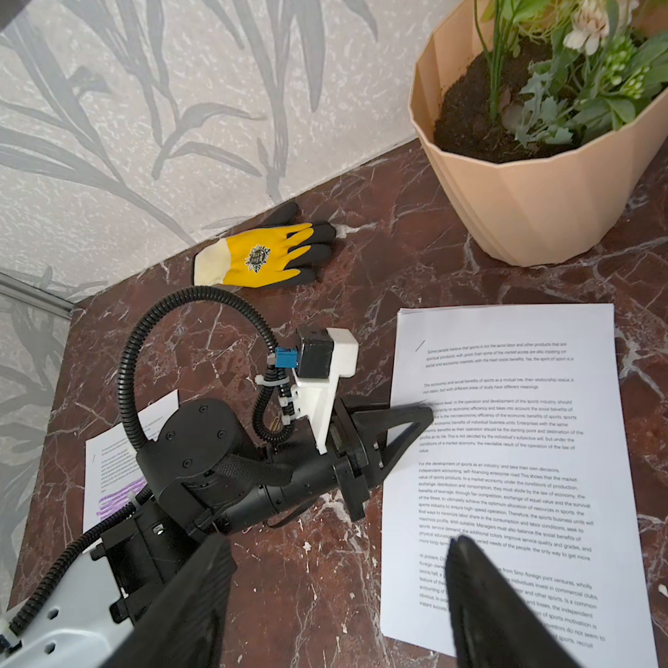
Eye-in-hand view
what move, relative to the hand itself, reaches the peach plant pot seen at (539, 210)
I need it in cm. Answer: In gripper coordinates, the offset from the fingertips to the peach plant pot seen at (539, 210) is 16 centimetres to the right, 4 centimetres up and 25 centimetres forward.
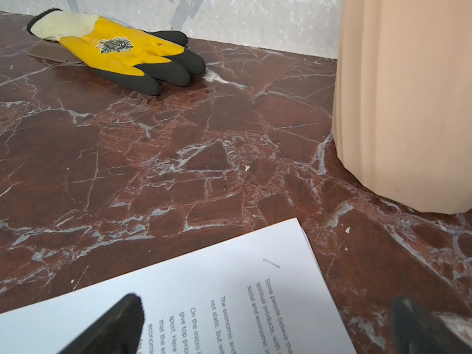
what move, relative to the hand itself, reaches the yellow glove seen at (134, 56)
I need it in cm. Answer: In gripper coordinates, the offset from the fingertips to the yellow glove seen at (134, 56) is 18 centimetres to the left, 5 centimetres up and 29 centimetres forward.
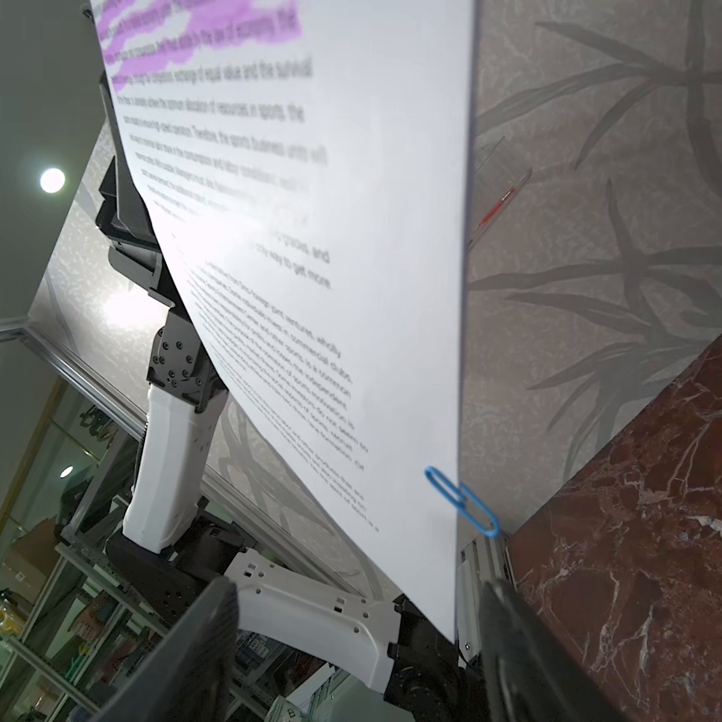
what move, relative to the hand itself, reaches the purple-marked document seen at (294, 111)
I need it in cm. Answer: In gripper coordinates, the offset from the fingertips to the purple-marked document seen at (294, 111) is 1 centimetre to the left, 9 centimetres up and 3 centimetres forward.
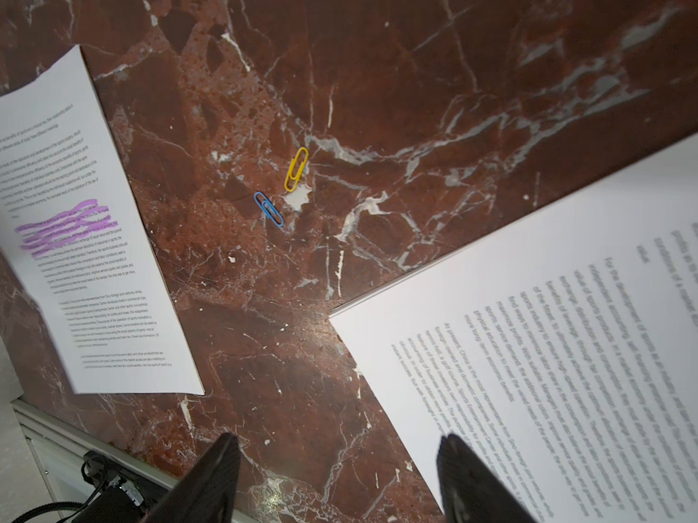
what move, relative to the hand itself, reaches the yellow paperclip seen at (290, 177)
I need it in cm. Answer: In gripper coordinates, the offset from the fingertips to the yellow paperclip seen at (290, 177) is 3 centimetres to the left, 5 centimetres up and 14 centimetres forward.
